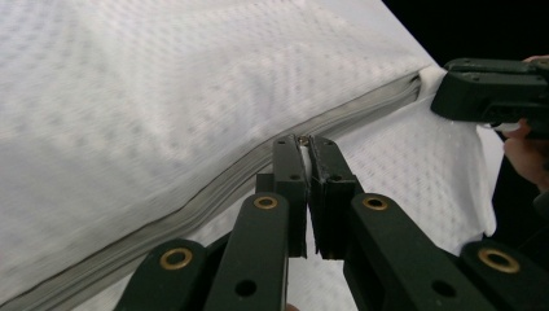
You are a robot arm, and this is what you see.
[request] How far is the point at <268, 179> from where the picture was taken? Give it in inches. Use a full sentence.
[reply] Seen from the camera, the point at <268, 179> lies at a depth of 3.8 inches.
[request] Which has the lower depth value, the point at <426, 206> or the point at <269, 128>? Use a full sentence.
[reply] Between the point at <426, 206> and the point at <269, 128>, the one closer to the camera is the point at <269, 128>.
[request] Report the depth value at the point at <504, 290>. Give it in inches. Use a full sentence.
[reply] The camera depth at the point at <504, 290> is 2.0 inches.
